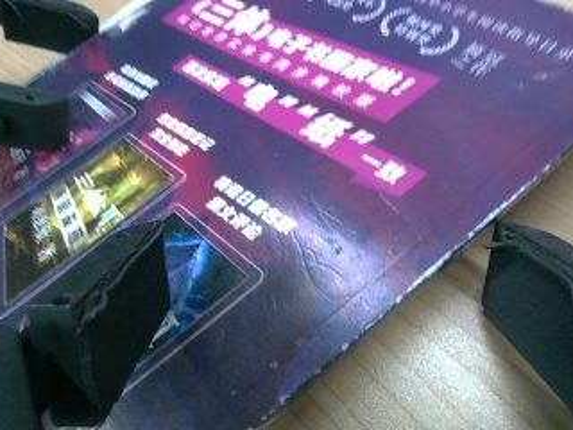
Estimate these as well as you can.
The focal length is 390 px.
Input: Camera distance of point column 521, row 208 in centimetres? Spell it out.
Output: Twelve centimetres
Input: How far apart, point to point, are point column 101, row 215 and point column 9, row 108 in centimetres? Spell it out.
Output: Five centimetres
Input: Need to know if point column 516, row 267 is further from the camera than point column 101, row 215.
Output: No
